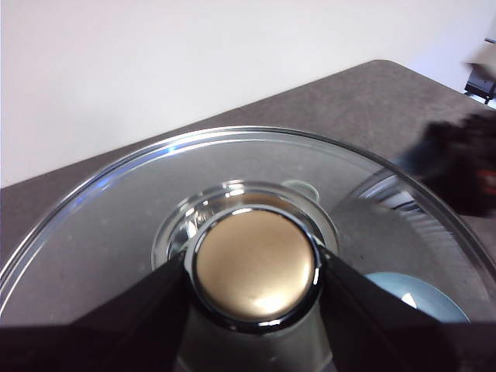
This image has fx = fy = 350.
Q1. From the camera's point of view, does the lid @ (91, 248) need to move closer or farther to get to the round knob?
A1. Closer

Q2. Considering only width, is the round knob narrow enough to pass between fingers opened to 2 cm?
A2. No

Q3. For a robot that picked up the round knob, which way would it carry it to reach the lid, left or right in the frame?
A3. Left

